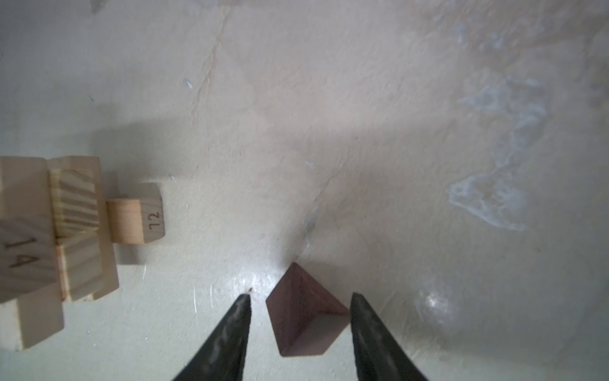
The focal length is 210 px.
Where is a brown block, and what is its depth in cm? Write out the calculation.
Location: (136, 215)
Edges: (135, 198), (136, 243)
Size in the image = sqrt((136 - 135)^2 + (243 - 198)^2) = 45 px
True size ≈ 2.4 cm
Depth = focal length * true size / size in the image = 210 * 2.4 / 45 = 11.2 cm
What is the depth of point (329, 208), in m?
0.11
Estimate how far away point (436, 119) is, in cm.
9.6
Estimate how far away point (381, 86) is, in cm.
10.1
